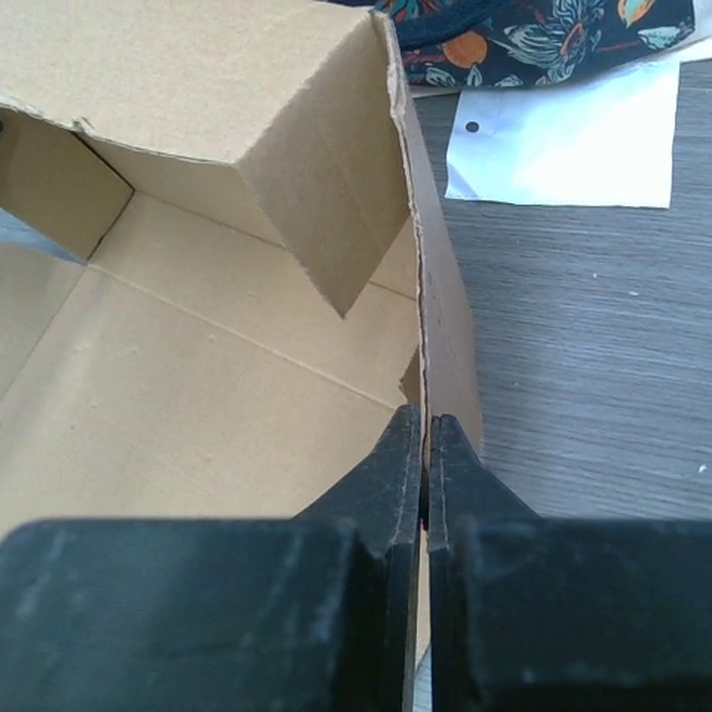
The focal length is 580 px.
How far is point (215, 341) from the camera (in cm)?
32.5
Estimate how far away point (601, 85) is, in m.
0.329
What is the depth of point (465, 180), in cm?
33.4
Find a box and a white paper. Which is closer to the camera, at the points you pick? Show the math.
Box: pixel (221, 155), depth: about 13.4 cm
White paper: pixel (574, 141), depth: about 32.4 cm
Compare the depths: 13.4 < 32.4
Closer: box
